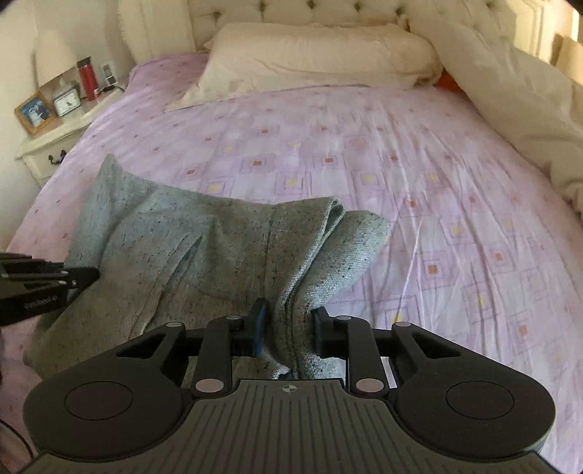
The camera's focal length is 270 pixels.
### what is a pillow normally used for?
it's for resting your head on while you sleep or lie down.

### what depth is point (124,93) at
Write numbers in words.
Six hundred seven millimetres.

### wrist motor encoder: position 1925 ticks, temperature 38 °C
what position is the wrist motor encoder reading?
the wrist motor encoder reads 1925 ticks.

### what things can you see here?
bed, pillows, grey cloth, nightstand, picture frame, black gripper

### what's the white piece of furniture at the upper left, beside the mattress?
a nightstand

